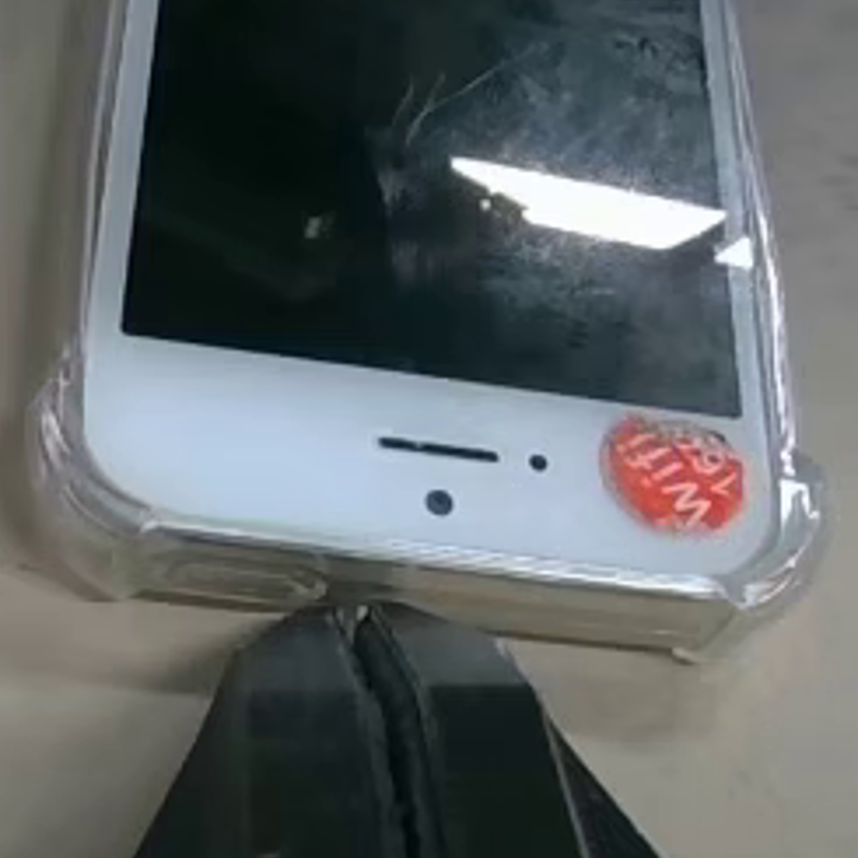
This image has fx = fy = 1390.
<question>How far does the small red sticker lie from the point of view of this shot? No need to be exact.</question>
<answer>Approx. 4 inches.</answer>
